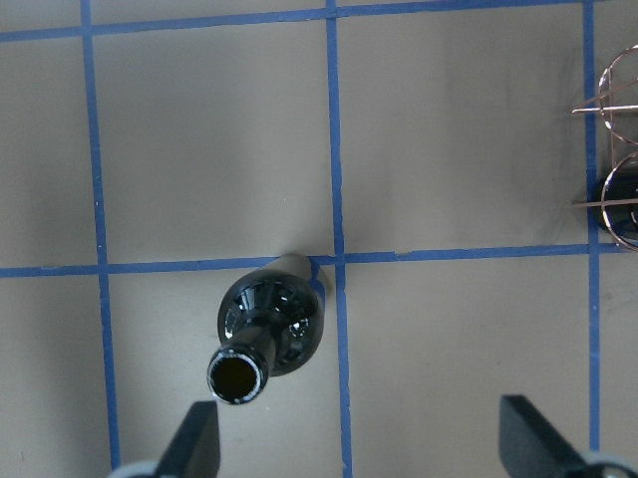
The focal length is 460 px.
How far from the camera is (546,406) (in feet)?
1.491

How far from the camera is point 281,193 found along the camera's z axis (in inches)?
17.99

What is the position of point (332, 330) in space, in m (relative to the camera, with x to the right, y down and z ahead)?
(0.007, 0.094, 0.462)

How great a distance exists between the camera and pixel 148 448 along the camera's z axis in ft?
1.567

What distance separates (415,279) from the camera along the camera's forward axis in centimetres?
45.4

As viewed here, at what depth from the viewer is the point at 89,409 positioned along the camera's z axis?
0.479 meters

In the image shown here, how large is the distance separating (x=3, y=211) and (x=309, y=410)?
0.375m

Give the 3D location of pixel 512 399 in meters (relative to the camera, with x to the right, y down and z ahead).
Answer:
(0.057, 0.050, 0.139)

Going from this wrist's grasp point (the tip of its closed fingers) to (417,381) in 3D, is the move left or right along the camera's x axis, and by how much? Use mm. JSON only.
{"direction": "right", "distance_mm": 81}

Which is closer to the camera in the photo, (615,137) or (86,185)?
(615,137)

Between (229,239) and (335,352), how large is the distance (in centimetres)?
15.5

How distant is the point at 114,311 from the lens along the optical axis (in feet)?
1.548

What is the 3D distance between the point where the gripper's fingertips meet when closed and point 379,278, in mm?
300

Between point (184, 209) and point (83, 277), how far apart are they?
0.128m

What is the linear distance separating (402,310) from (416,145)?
0.162m

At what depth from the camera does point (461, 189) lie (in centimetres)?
44.8

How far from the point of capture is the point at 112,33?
45.7cm

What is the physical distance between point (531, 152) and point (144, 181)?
382 millimetres

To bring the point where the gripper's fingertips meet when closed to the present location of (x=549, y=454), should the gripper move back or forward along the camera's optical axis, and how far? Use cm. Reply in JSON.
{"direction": "back", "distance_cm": 4.7}

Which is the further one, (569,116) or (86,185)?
(86,185)

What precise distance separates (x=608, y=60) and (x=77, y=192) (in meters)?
0.536

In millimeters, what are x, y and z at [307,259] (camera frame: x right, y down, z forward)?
(-17, 23, 448)

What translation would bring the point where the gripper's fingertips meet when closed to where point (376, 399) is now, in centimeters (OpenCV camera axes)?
(4.1, 10.5, 30.3)

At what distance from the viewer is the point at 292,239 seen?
459mm
